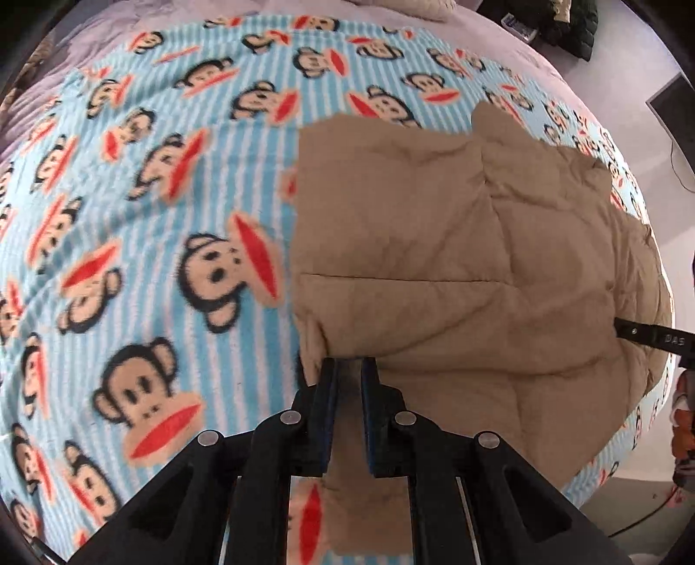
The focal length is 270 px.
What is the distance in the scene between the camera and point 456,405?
0.122m

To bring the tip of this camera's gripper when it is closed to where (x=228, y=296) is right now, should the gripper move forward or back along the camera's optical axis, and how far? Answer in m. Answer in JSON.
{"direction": "forward", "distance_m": 0.024}

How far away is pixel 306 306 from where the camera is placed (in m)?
0.122

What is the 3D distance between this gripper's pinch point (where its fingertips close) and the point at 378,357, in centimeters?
1.7

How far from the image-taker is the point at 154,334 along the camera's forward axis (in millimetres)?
137

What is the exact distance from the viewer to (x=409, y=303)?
12.0 centimetres

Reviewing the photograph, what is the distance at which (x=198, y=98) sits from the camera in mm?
193

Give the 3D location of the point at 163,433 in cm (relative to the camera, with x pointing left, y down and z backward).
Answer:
(11.7, 8.6, -12.2)

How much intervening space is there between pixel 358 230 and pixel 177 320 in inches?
4.83

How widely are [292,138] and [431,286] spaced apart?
174 mm

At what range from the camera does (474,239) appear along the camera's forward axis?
126 millimetres

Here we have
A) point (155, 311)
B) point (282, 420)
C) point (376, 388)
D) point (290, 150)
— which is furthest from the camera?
point (290, 150)

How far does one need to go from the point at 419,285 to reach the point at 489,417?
0.082m

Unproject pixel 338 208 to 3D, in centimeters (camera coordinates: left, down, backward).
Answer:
(0.5, -4.2, -12.4)

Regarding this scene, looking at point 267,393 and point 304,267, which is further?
point 267,393

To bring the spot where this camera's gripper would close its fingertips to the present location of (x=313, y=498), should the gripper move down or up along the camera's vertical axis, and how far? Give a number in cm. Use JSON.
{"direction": "down", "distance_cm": 8.9}

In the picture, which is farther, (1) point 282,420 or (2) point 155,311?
(2) point 155,311

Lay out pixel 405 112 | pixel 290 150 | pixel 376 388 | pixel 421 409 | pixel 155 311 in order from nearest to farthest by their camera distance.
1. pixel 376 388
2. pixel 421 409
3. pixel 155 311
4. pixel 290 150
5. pixel 405 112

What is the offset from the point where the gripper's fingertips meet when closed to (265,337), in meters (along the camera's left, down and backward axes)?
(0.050, -0.010, -0.024)

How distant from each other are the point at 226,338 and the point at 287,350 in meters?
0.038

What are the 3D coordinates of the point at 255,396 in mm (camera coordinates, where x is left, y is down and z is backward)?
(56, 59, -144)

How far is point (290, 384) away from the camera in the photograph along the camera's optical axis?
15.1 centimetres

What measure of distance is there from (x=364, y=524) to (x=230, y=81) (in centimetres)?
40.1

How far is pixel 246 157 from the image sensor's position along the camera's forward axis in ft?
0.601

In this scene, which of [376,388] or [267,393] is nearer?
[376,388]

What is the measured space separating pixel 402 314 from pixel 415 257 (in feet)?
0.090

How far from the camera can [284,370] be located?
15.2 cm
